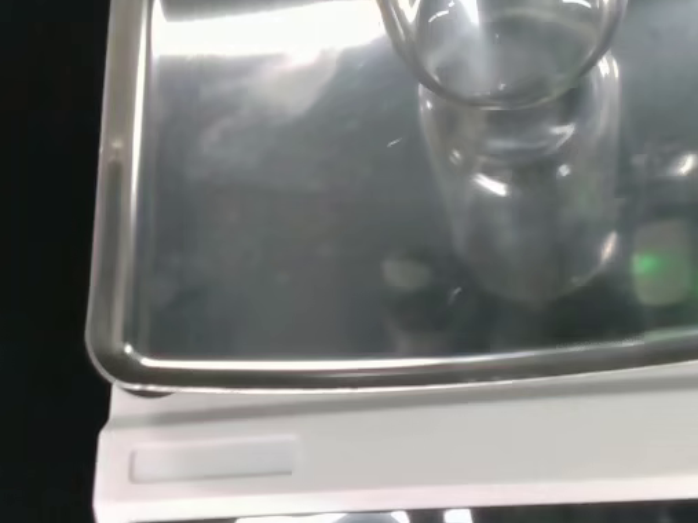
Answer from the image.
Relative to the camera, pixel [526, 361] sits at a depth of 17 centimetres.
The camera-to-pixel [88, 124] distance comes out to 23 centimetres.
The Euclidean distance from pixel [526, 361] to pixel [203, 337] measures 7 centimetres.
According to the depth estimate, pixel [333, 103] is 20 centimetres from the camera.
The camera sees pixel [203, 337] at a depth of 19 centimetres.
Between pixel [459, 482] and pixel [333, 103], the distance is 9 centimetres.
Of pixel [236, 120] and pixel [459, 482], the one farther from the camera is pixel [236, 120].
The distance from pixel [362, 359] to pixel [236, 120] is 7 centimetres.
